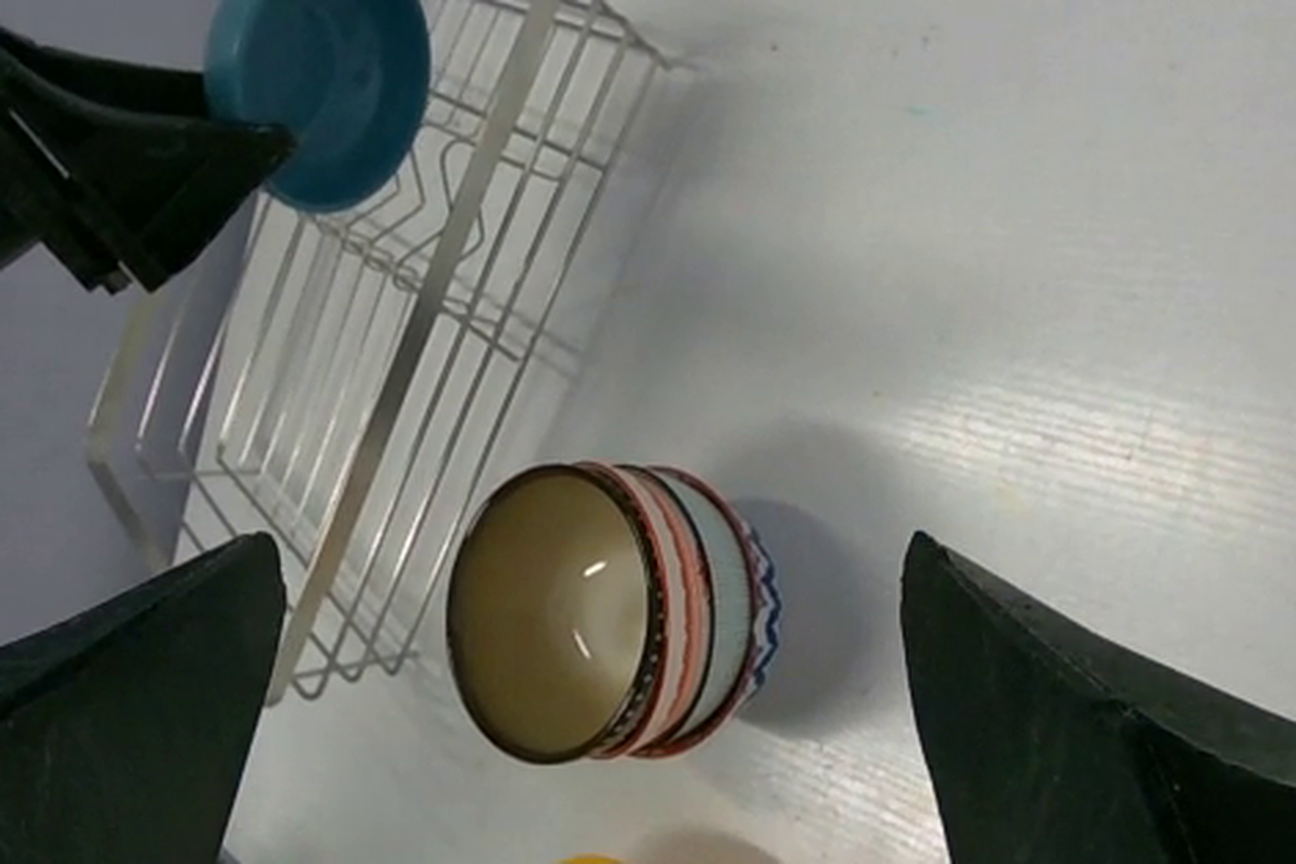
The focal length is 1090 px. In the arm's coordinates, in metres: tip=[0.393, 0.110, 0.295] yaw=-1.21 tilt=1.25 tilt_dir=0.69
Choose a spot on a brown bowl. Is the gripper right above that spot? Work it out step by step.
Brown bowl: pixel (557, 606)
Going straight down, the gripper lands at: (1220, 639)
Gap right in the picture ≈ -0.233 m
Gap up in the picture ≈ 0.019 m
Picture right, in the arm's axes = (cos(yaw), sin(yaw)) = (cos(-1.21), sin(-1.21)) = (0.353, -0.936)
Picture up, in the arm's axes = (-sin(yaw), cos(yaw)) = (0.936, 0.353)
Move = gap right × picture right + gap up × picture up = -0.233 × (0.353, -0.936) + 0.019 × (0.936, 0.353) = (-0.064, 0.225) m
Goal = tip + move = (0.393, 0.110) + (-0.064, 0.225) = (0.329, 0.335) m
Length of the move = √((-0.064)² + 0.225²) = 0.234 m
Lined up (within 0.02 m)? 0.234 ≥ 0.02, so no
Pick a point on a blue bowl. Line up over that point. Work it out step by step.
Blue bowl: pixel (317, 48)
Going straight down, the gripper lands at: (1220, 639)
Gap right in the picture ≈ -0.269 m
Gap up in the picture ≈ 0.247 m
Picture right, in the arm's axes = (cos(yaw), sin(yaw)) = (cos(-1.21), sin(-1.21)) = (0.353, -0.936)
Picture up, in the arm's axes = (-sin(yaw), cos(yaw)) = (0.936, 0.353)
Move = gap right × picture right + gap up × picture up = -0.269 × (0.353, -0.936) + 0.247 × (0.936, 0.353) = (0.136, 0.339) m
Goal = tip + move = (0.393, 0.110) + (0.136, 0.339) = (0.529, 0.449) m
Length of the move = √(0.136² + 0.339²) = 0.365 m
Lined up before the move (within 0.02 m)? 0.365 ≥ 0.02, so no
